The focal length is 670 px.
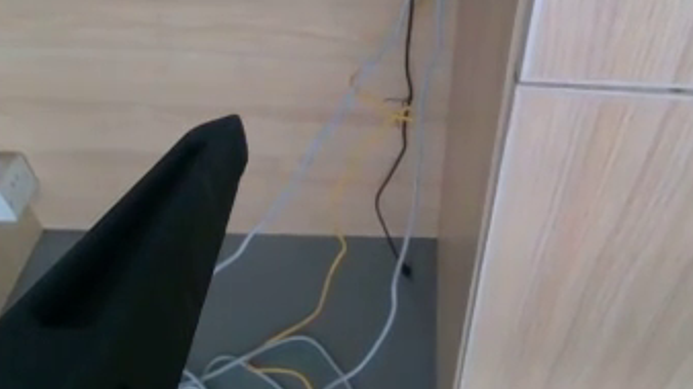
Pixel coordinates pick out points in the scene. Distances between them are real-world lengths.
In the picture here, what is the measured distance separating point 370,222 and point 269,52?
0.402 metres

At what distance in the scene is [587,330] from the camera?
59.9 cm

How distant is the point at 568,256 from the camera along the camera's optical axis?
0.517 metres

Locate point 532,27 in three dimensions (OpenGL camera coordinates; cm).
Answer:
(9.9, 8.8, -35.8)

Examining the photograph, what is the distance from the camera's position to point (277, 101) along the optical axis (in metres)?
1.103

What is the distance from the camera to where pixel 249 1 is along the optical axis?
97.2cm

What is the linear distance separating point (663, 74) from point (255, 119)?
83.0cm

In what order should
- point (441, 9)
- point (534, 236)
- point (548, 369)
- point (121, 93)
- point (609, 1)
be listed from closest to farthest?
point (609, 1) → point (534, 236) → point (548, 369) → point (441, 9) → point (121, 93)

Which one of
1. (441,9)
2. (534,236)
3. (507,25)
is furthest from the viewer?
(441,9)

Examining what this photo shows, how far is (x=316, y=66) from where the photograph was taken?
1.041m

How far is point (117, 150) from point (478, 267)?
84.3cm

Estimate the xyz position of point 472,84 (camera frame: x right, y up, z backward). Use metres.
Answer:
(0.110, 0.093, -0.591)

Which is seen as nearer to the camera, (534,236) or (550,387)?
(534,236)

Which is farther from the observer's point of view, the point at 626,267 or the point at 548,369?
the point at 548,369

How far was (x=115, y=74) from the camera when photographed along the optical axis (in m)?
1.101

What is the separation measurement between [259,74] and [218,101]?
9.2cm

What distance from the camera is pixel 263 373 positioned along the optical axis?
3.913ft

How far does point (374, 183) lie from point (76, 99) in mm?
478

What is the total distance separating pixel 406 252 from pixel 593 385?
63.8cm

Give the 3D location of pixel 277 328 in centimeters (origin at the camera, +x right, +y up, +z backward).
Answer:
(-10.7, -23.0, -123.7)

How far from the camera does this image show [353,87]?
3.476ft

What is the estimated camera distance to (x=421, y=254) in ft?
4.256

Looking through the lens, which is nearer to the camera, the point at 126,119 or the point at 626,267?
the point at 626,267
